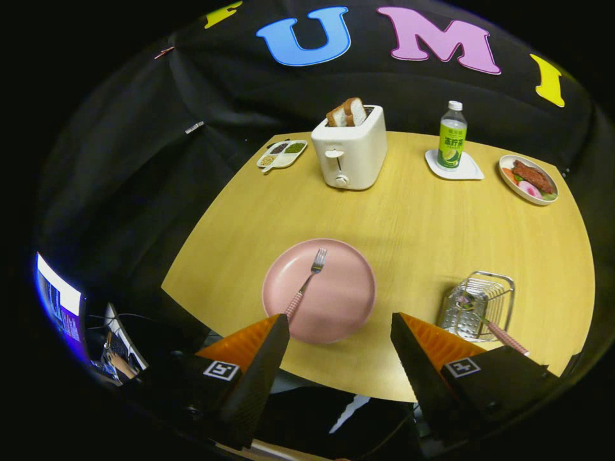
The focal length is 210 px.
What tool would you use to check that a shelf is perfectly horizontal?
A spirit level

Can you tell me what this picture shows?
A wide-angle view past two orange and black gripper fingers shows a table with a toaster, a bottle, dishes of food, a pink plate and a wire basket.

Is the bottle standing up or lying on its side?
Standing upright

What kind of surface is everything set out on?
The things are on a pale yellow, wood-look table in front of black cloth.

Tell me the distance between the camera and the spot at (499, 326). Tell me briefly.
19.1 cm.

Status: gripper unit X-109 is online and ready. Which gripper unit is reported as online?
X-109

